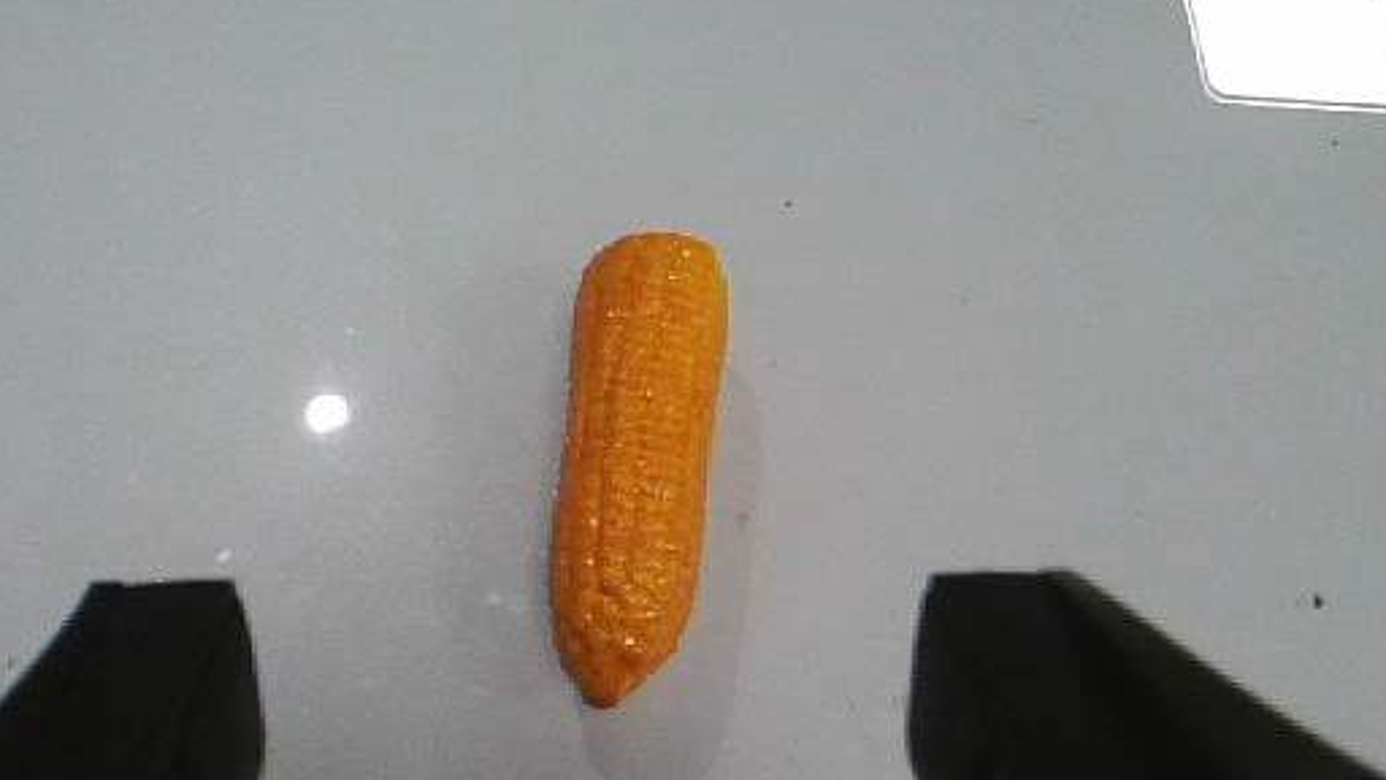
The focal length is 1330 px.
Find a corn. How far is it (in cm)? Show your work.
Position in the image: (653, 296)
Endpoints: (613, 701), (659, 235)
Size in pixels = √((659 − 613)² + (701 − 235)²) = 468 px
Actual size ≈ 12.8 cm
Distance = focal length × actual size ÷ size in pixels = 1330 × 12.8 ÷ 468 = 36.4 cm
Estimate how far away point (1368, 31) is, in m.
0.480
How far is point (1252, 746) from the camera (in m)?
0.083
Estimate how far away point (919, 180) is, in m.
0.445
